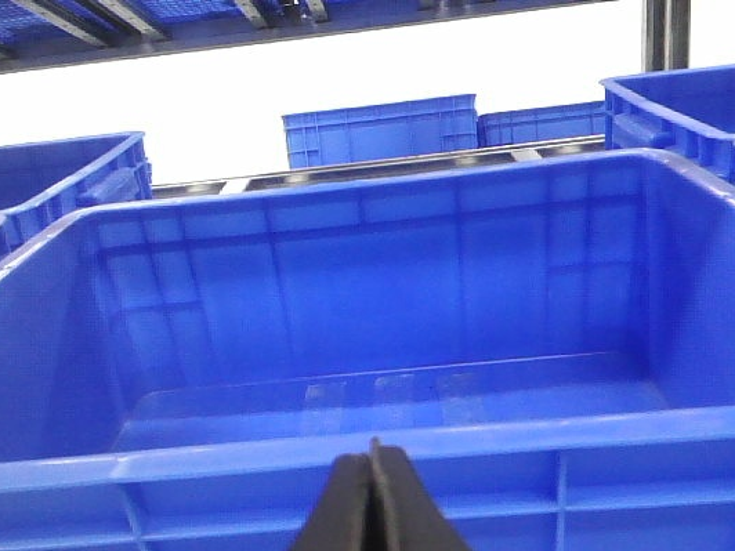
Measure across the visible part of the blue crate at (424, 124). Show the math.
Real span: about 40.2 cm
Edges: (285, 142), (475, 120)
Apparent span = sqrt((475 - 285)^2 + (142 - 120)^2) = 191 px
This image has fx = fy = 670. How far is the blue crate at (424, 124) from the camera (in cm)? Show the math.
Depth = focal length * real span / apparent span = 670 * 40.2 / 191 = 141.0 cm
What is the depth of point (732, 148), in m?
0.462
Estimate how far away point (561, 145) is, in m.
1.089
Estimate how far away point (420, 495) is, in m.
0.096
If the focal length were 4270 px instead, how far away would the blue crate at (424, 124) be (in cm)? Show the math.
Depth = focal length * real span / apparent span = 4270 * 40.2 / 191 = 898.7 cm
